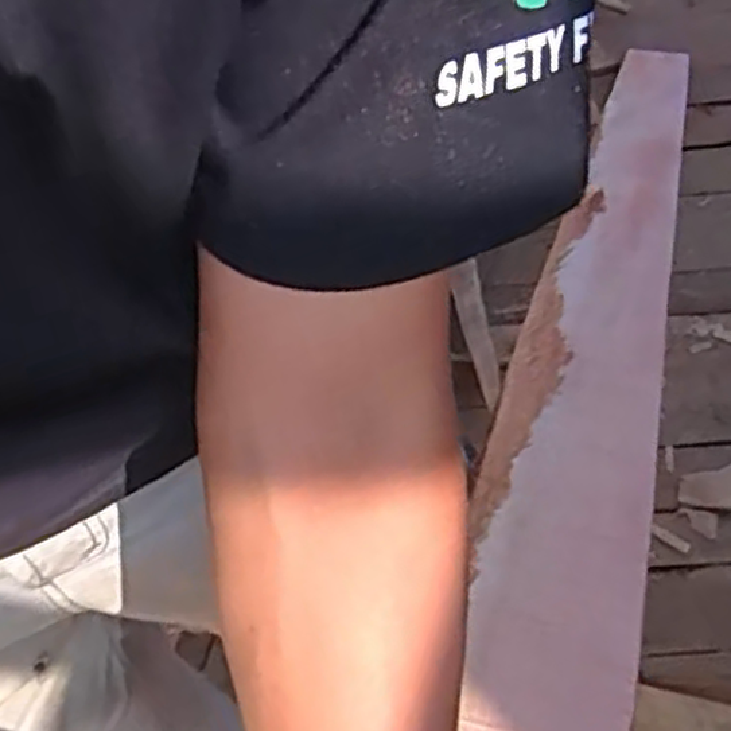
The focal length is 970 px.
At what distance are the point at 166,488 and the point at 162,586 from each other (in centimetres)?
8.6

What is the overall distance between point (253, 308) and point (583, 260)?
0.731 m

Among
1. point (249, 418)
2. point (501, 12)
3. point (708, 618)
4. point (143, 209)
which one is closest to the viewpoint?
point (501, 12)

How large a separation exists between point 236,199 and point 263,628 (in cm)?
13.3

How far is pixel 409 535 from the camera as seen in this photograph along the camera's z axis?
302 millimetres

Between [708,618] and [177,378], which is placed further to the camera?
[708,618]

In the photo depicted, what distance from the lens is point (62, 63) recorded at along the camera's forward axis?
0.210 metres

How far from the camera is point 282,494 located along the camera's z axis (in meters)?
0.299

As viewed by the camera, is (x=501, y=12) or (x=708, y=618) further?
(x=708, y=618)

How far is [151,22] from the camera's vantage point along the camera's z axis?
0.661 ft

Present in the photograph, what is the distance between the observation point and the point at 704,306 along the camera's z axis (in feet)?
4.734

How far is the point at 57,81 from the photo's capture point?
21.4 cm

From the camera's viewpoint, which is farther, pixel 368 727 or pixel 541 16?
pixel 368 727

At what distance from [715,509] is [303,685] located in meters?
1.067

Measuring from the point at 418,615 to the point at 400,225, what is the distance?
12.6cm

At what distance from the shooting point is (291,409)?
281 mm

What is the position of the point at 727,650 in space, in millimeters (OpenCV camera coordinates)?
(428, 334, 1151)

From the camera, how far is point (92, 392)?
313 millimetres

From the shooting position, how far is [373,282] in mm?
254

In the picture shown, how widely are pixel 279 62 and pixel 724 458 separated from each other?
47.13 inches

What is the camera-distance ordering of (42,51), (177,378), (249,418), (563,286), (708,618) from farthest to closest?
(708,618), (563,286), (177,378), (249,418), (42,51)

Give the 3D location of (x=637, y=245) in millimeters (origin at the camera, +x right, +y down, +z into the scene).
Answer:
(280, -123, 965)

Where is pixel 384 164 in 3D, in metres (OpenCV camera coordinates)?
(0.005, -0.049, 0.235)
